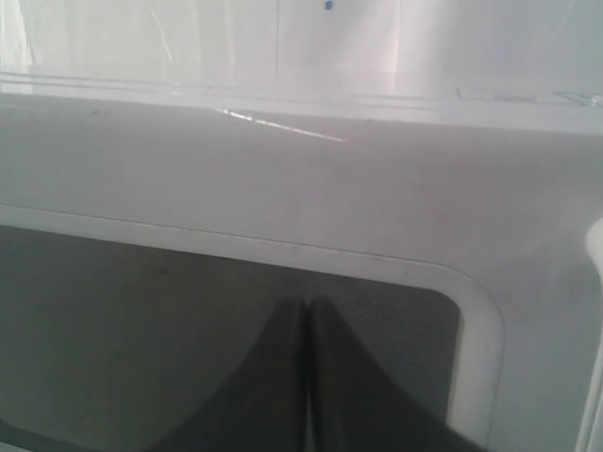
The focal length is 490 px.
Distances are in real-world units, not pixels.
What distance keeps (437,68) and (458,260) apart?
1.381ft

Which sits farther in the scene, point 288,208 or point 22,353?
point 22,353

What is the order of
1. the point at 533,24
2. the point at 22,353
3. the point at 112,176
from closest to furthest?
the point at 112,176 < the point at 22,353 < the point at 533,24

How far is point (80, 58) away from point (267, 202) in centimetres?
53.9

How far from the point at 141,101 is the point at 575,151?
14.3 cm

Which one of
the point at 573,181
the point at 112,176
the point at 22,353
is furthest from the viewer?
the point at 22,353

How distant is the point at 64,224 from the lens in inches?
7.99

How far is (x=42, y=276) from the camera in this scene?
228 millimetres

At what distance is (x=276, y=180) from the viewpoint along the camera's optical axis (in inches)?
6.75

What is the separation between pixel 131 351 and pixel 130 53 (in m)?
0.462

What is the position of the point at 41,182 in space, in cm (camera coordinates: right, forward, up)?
(-10.3, 19.6, 1.7)

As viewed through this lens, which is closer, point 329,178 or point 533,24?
point 329,178

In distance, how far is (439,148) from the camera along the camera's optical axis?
0.154 m

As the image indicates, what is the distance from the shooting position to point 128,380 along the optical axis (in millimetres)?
244

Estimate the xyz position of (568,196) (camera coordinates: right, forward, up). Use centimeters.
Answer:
(7.8, 14.6, 0.9)

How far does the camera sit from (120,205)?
0.191 metres

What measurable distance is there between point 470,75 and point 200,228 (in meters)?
0.433

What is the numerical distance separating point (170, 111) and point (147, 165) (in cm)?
2.2

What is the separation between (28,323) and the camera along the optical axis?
24.6 centimetres

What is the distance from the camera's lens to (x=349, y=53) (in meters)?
0.546

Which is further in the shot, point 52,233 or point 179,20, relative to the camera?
point 179,20

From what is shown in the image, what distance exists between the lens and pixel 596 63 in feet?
1.653

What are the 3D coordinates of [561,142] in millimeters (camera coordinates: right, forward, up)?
(75, 144, 24)
